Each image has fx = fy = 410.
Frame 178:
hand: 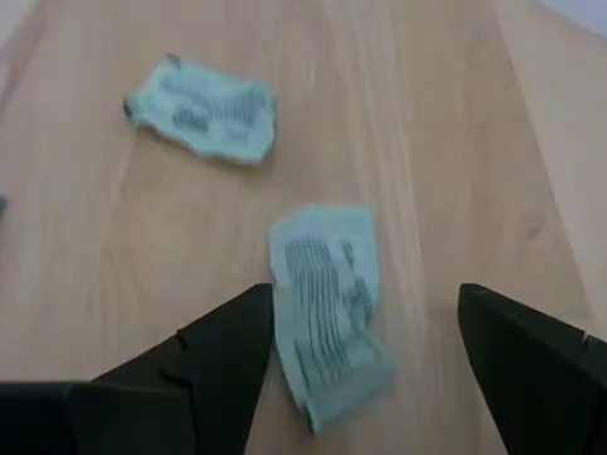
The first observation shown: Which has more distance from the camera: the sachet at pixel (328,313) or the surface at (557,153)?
The surface at (557,153)

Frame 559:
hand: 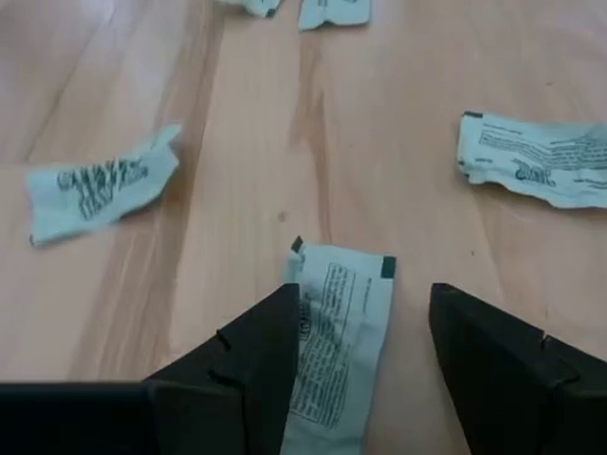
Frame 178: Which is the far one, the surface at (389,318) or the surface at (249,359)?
The surface at (389,318)

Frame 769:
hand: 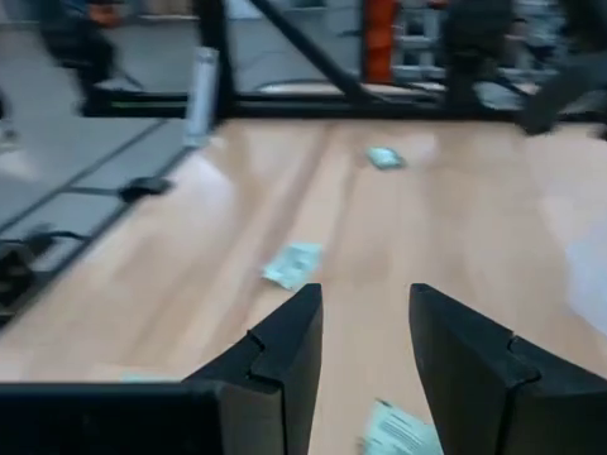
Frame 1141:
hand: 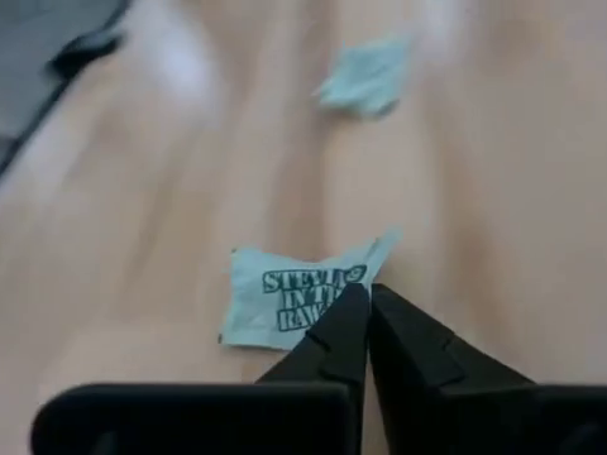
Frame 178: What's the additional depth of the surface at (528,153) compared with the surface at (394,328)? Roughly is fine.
31mm

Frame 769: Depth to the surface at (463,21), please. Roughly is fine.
506mm

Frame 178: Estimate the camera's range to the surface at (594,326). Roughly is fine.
111mm

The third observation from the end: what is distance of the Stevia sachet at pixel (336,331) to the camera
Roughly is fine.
108mm

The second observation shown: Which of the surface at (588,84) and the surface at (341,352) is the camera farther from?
The surface at (588,84)

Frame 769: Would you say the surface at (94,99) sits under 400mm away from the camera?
Nope

